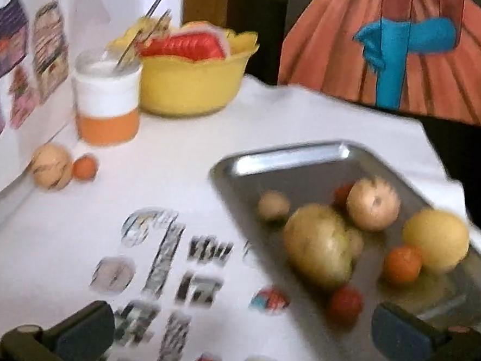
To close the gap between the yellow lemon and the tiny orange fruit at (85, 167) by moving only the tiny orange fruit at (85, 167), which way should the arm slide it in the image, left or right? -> right
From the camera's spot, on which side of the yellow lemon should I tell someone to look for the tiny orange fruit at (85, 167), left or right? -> left
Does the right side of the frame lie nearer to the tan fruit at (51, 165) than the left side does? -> no
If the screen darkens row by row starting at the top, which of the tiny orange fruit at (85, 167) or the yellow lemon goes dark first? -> the tiny orange fruit
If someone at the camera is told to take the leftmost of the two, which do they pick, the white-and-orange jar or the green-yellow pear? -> the white-and-orange jar
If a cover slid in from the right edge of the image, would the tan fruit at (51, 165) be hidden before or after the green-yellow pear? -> after
